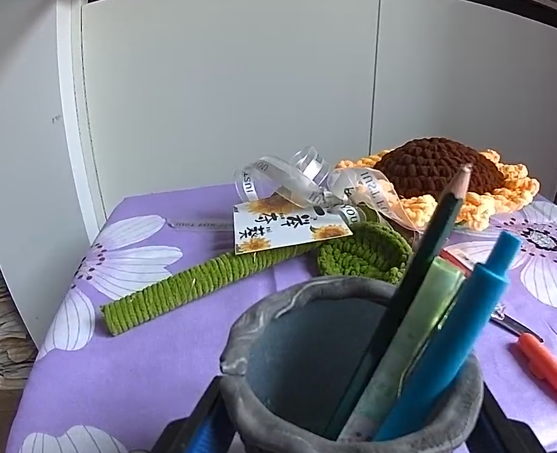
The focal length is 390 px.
closer to camera (the spot at pixel (453, 409) vs the spot at pixel (547, 24))	the spot at pixel (453, 409)
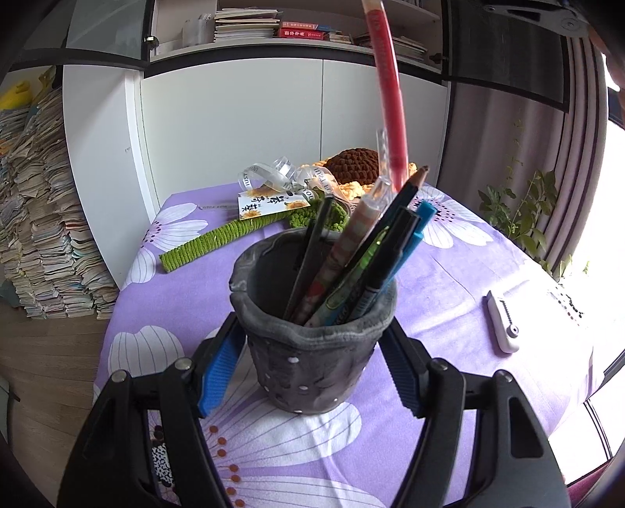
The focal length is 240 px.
closer to camera (the spot at pixel (199, 181) vs the spot at pixel (197, 372))	the spot at pixel (197, 372)
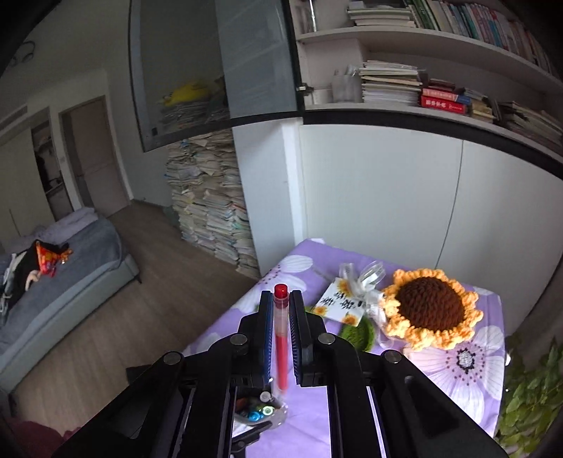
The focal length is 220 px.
closer to camera (the spot at pixel (251, 90) vs the spot at pixel (260, 273))	the spot at pixel (251, 90)
